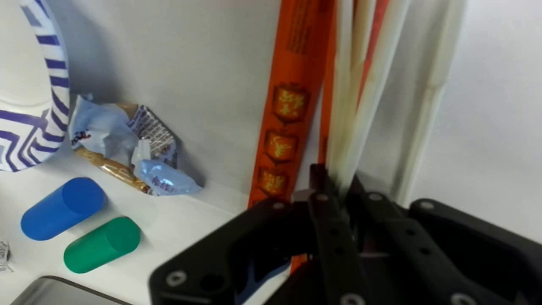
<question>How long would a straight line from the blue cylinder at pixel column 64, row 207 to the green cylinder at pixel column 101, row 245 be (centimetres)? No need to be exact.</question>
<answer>Approximately 4 centimetres.</answer>
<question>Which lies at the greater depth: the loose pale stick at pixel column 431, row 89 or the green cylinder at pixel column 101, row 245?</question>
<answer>It's the green cylinder.</answer>
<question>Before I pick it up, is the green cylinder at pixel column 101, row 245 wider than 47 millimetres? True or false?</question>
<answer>False</answer>
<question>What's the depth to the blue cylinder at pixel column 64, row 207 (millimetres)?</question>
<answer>215 millimetres or so.</answer>
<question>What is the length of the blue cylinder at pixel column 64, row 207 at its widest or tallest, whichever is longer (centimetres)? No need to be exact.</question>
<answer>Roughly 7 centimetres at its longest.</answer>
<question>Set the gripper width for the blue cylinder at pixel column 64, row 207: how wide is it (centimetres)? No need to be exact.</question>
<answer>It measures about 3 centimetres.</answer>
